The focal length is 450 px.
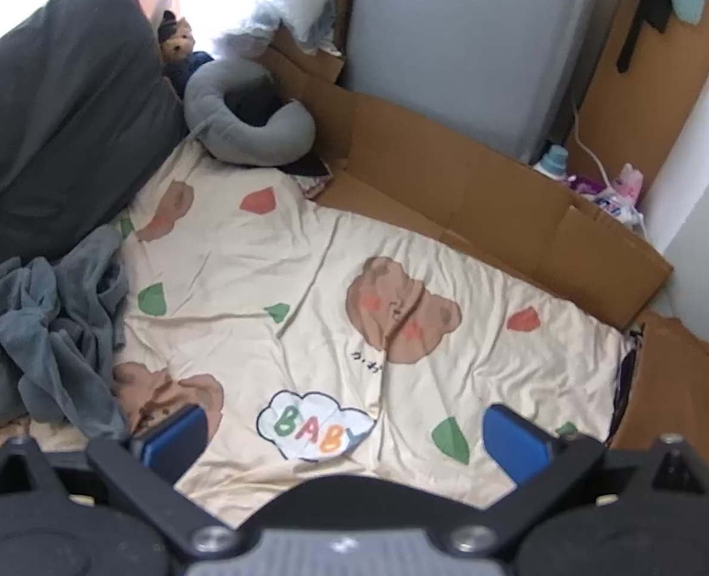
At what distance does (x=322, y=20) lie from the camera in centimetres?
81.6

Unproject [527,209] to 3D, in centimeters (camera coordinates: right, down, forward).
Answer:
(33.9, -15.4, 81.8)

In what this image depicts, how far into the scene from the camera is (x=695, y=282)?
667 mm

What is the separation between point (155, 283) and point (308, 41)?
58.0cm

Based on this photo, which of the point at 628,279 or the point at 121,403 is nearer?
the point at 121,403

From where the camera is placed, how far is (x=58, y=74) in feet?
1.869

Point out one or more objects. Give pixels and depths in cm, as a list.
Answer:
- crumpled grey-blue garment [33,326]: 46.4 cm
- grey neck pillow [242,123]: 82.3 cm
- cream bear-print sheet [301,266]: 79.5 cm
- grey appliance [468,3]: 68.2 cm

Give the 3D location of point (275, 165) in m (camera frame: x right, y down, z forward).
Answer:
(-0.164, -0.255, 0.892)

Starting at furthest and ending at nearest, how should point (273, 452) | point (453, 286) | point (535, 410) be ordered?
point (453, 286) → point (535, 410) → point (273, 452)

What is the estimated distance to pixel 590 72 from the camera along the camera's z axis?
849mm

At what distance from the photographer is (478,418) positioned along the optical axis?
0.648m

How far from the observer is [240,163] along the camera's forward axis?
0.855 meters

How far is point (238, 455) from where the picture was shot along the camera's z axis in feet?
1.812

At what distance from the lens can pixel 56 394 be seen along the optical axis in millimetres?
465

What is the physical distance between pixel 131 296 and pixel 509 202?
0.725m

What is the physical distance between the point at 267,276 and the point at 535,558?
743 millimetres

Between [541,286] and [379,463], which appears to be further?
[541,286]

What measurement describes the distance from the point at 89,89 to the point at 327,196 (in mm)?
562
